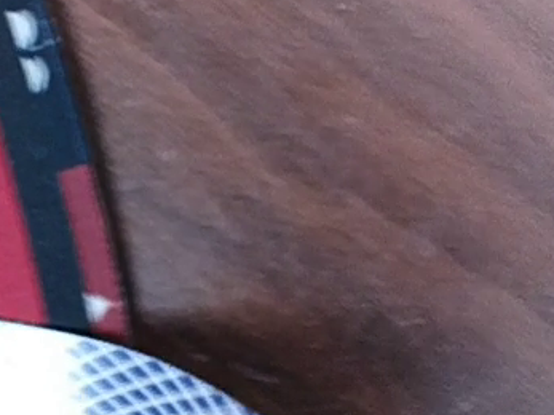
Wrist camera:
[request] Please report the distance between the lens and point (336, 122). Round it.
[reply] Roughly 0.08 m.
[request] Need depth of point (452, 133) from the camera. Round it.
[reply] It's roughly 0.08 m from the lens.
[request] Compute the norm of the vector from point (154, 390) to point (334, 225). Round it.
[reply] 0.04 m or so.
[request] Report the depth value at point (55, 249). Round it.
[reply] Somewhere near 0.08 m.
